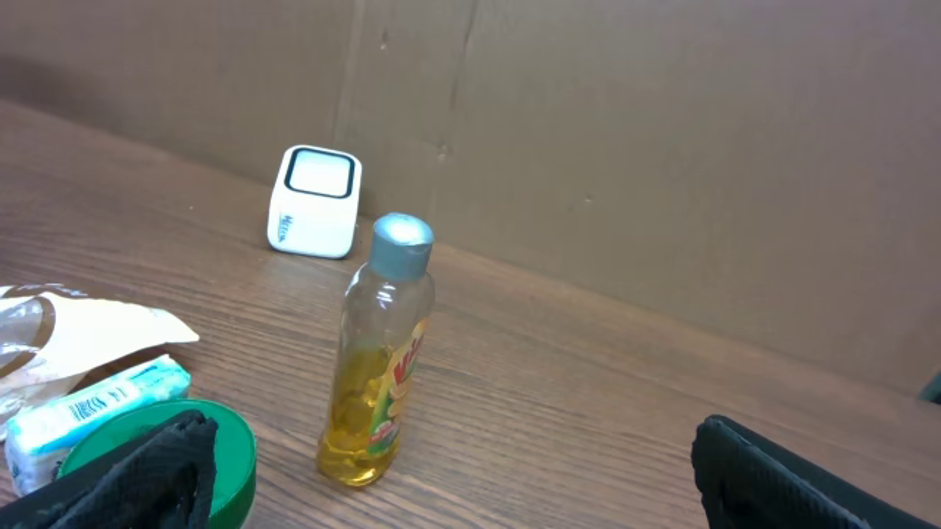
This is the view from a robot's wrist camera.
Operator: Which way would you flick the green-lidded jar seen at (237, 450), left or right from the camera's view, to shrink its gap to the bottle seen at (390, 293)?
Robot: Right.
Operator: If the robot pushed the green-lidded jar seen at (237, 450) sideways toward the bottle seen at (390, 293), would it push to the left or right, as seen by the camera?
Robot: Right.
